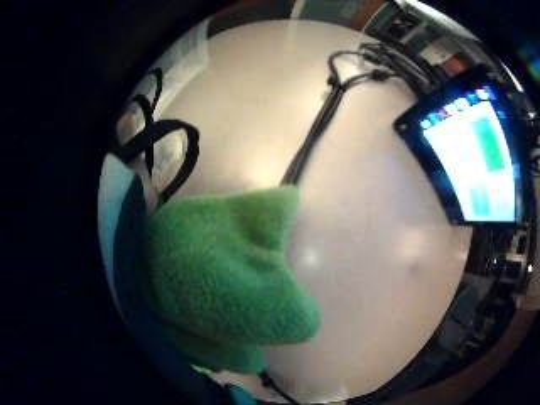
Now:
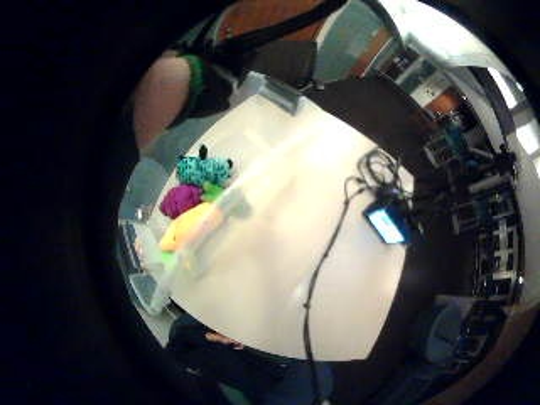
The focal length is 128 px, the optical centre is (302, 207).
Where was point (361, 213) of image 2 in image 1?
[392, 125]
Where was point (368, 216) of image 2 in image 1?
[419, 130]
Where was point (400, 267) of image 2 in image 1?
[460, 266]
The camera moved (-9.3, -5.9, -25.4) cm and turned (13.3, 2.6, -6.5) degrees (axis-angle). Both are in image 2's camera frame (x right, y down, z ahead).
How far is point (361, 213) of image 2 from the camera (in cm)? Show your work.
Same point in image 1: (392, 125)
Lens distortion: too large to triangulate
Depth by eye ≈ 35.5 cm
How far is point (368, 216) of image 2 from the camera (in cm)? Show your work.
Same point in image 1: (419, 130)
Lens distortion: too large to triangulate
Depth by eye ≈ 33.7 cm
